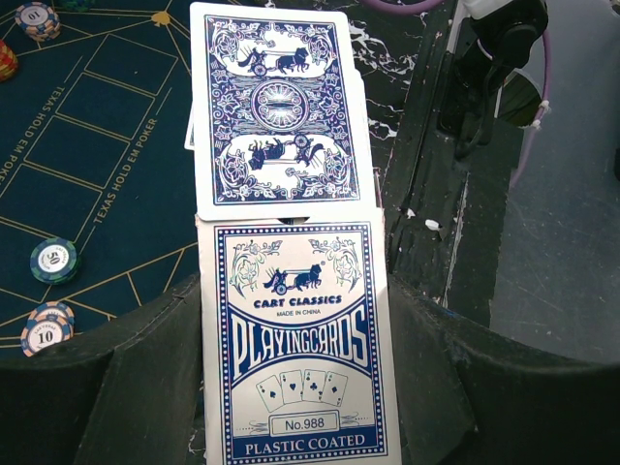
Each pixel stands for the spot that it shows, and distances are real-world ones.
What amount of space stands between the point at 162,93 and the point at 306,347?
0.406m

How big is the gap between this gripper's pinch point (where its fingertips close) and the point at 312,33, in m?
0.100

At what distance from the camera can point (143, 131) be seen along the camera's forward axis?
1.375ft

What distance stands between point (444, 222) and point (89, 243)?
0.387m

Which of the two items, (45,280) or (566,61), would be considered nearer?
(45,280)

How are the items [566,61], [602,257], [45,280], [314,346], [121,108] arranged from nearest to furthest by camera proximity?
[314,346] < [45,280] < [121,108] < [602,257] < [566,61]

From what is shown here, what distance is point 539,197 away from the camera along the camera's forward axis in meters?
0.476

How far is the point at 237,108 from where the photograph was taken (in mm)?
138

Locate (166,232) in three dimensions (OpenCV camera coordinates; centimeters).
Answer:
(-14.1, -0.4, 39.0)

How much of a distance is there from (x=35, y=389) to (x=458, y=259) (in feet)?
1.473

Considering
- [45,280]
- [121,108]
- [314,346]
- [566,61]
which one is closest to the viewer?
[314,346]

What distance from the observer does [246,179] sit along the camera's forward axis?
131 mm

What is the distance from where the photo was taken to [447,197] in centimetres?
45.7

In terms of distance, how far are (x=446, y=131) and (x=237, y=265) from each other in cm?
43.9

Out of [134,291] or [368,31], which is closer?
[134,291]

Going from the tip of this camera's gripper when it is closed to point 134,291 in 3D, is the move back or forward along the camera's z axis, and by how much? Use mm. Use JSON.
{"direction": "forward", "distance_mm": 219}

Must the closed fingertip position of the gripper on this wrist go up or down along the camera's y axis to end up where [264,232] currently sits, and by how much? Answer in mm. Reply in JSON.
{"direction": "up", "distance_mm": 19}

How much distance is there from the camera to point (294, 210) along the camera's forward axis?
0.433 feet

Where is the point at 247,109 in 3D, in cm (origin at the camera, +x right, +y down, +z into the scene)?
(-2.0, -4.6, 13.8)

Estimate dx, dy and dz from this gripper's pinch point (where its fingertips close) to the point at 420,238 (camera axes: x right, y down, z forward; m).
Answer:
(0.138, -0.015, 0.289)

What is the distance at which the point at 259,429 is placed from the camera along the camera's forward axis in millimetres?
71

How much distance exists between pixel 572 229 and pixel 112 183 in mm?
545

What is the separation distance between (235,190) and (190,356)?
0.232 feet

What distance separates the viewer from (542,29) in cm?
39.7

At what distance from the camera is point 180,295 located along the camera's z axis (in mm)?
112

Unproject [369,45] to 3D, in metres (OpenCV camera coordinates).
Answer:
(0.090, -0.257, 0.509)

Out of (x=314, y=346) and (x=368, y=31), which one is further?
(x=368, y=31)
